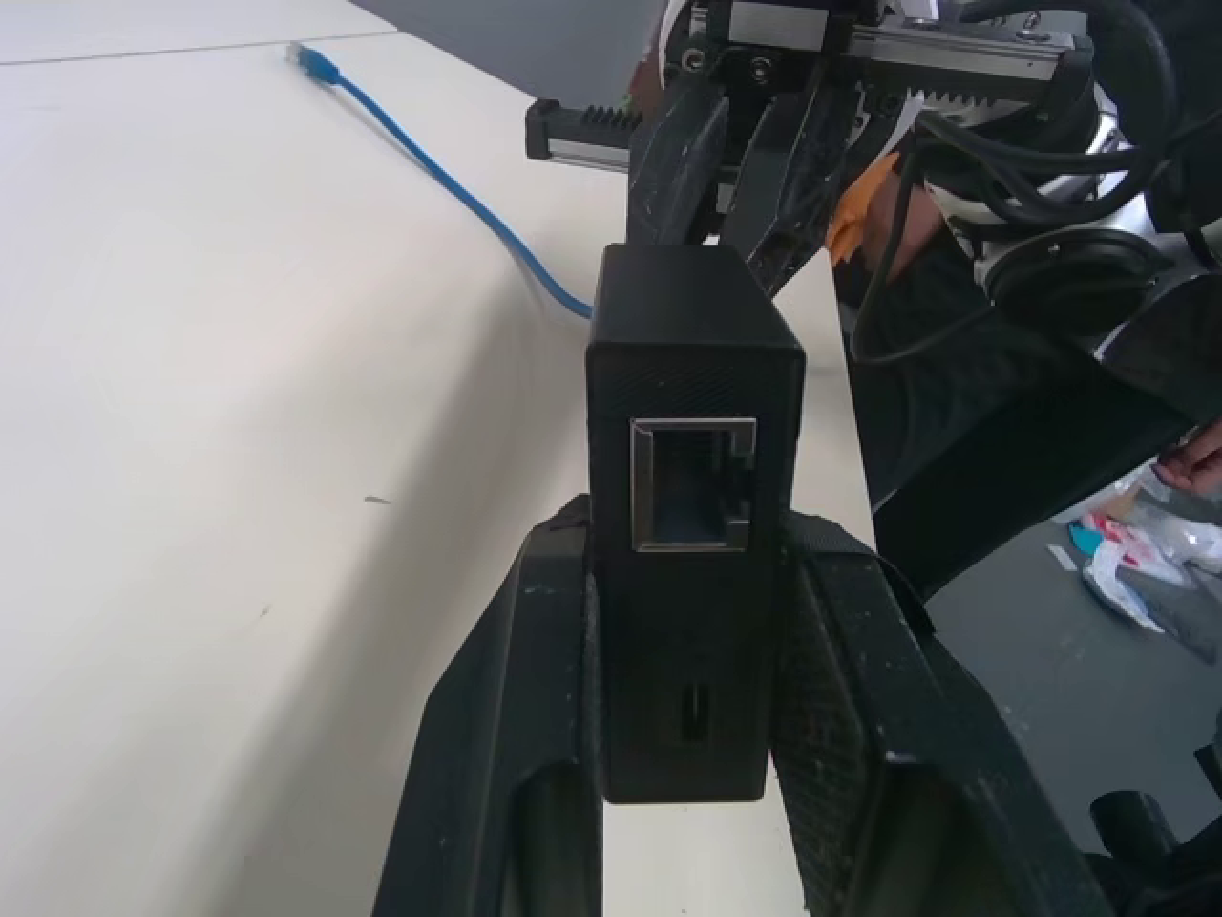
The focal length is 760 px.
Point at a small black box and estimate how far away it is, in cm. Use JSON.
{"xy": [692, 476], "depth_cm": 7.7}
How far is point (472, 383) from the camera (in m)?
0.29
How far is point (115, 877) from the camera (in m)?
0.13
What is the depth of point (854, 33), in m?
0.15
